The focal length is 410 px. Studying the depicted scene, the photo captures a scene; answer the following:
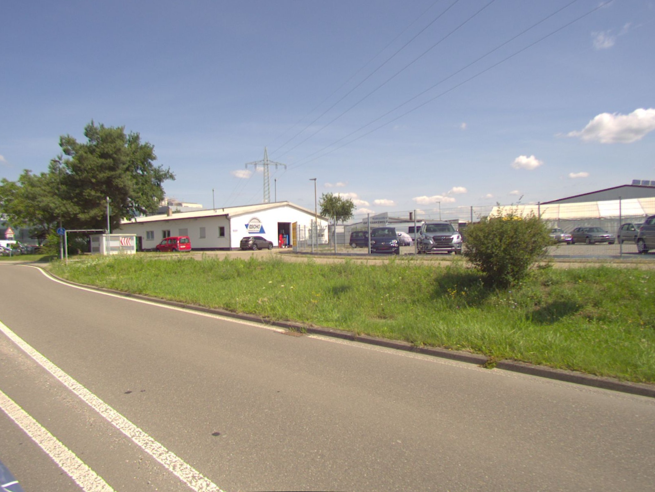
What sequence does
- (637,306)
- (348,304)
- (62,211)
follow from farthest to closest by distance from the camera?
(62,211) > (348,304) > (637,306)

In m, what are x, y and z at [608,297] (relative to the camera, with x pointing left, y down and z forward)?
(-4.37, 0.78, 6.69)

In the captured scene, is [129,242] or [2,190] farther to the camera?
[2,190]

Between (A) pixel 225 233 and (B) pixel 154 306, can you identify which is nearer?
(B) pixel 154 306

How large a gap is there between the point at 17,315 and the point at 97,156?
2738 centimetres

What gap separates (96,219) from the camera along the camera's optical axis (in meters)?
36.0

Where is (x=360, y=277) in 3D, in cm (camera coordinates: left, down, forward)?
(-74, 69, 923)

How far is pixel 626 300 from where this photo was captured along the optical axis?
6.60 m

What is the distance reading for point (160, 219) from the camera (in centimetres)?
5723

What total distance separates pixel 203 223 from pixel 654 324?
47327mm

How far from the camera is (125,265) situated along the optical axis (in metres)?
16.2

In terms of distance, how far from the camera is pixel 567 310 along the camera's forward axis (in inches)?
258

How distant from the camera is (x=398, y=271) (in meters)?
8.96

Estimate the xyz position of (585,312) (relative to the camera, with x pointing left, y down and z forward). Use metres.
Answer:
(-3.84, 0.96, 6.37)

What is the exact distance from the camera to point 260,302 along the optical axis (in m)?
8.03

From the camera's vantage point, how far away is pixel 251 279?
34.8 feet

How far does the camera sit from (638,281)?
22.6 feet

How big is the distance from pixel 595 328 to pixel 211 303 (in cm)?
703

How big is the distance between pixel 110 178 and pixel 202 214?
71.3 ft

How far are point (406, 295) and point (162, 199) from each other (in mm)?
39105

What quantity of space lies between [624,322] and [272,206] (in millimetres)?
47641

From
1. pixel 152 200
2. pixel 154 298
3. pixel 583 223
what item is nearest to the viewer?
pixel 154 298

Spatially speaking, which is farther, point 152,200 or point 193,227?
point 193,227
